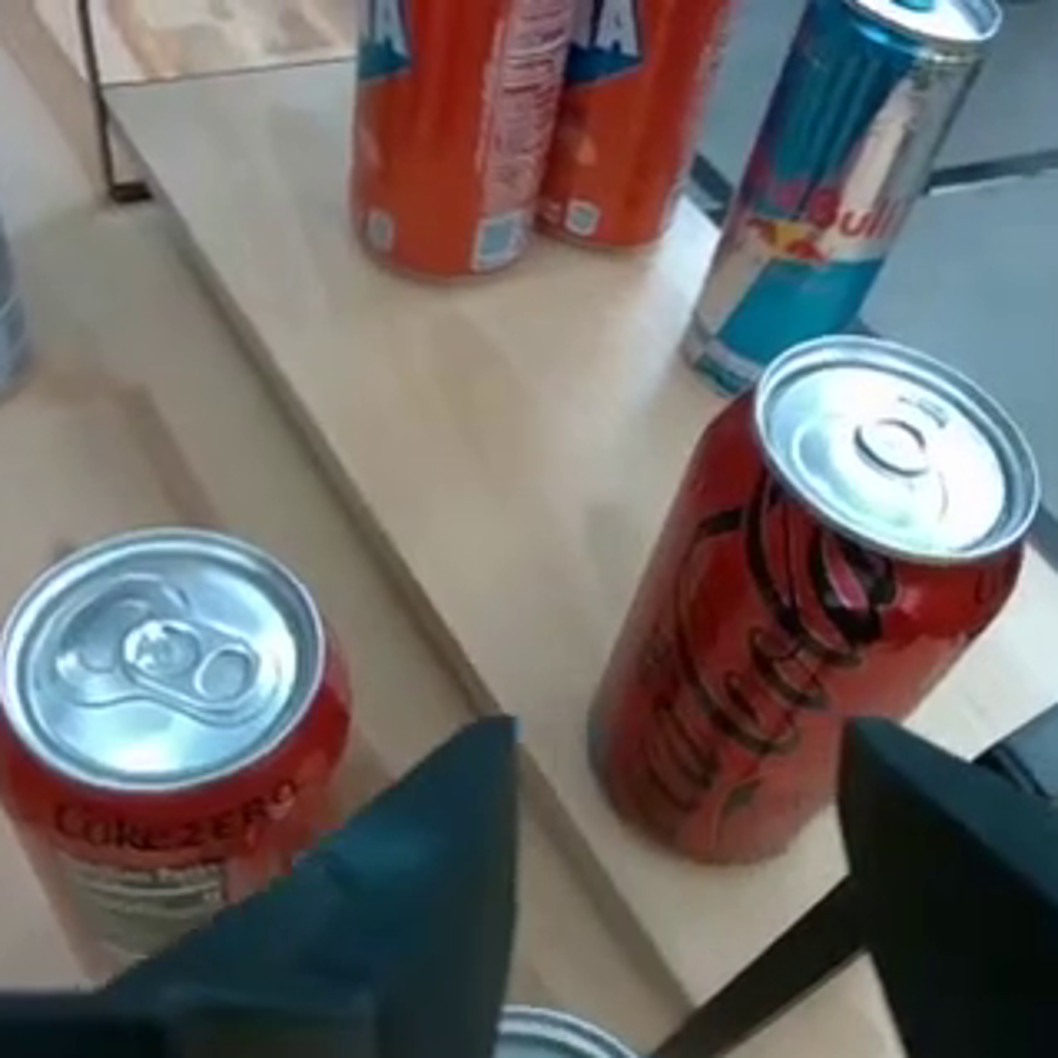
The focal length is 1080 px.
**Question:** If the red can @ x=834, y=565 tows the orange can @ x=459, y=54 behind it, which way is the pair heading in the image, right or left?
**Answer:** Right.

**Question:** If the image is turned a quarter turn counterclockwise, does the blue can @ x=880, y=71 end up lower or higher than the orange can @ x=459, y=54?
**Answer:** Higher.

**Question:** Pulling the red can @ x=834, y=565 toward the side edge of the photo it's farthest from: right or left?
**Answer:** Left.

